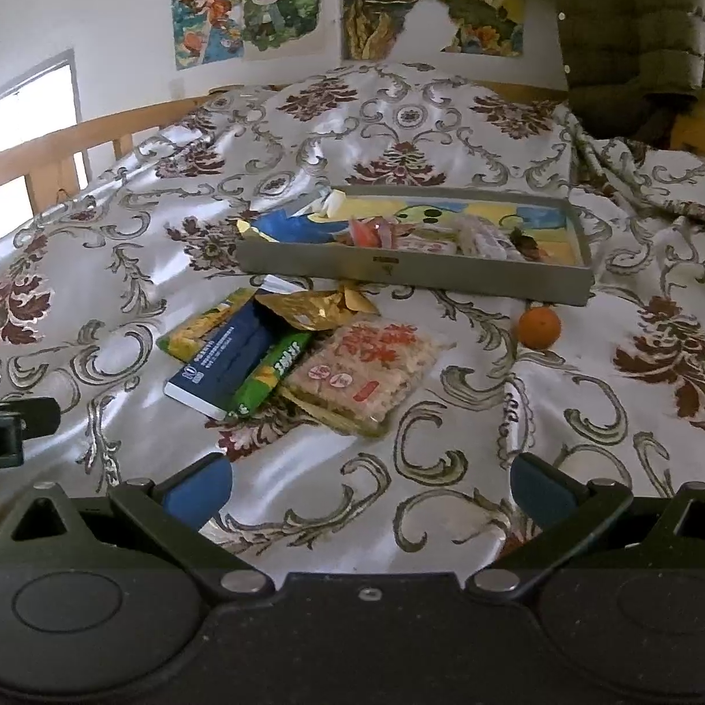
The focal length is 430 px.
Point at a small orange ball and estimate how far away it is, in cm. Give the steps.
Location: (537, 328)
Edges: (523, 313), (553, 343)
Size in pixels = √((553 − 523)² + (343 − 313)²) = 42 px
Actual size ≈ 3.2 cm
Distance from the camera = focal length × actual size / size in pixels = 430 × 3.2 / 42 = 32.8 cm
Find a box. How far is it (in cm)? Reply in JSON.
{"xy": [554, 284], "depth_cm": 34.1}
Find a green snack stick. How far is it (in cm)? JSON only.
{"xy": [287, 349], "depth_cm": 30.6}
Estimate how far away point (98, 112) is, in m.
1.17
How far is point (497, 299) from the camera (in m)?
0.37
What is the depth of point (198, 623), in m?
0.04
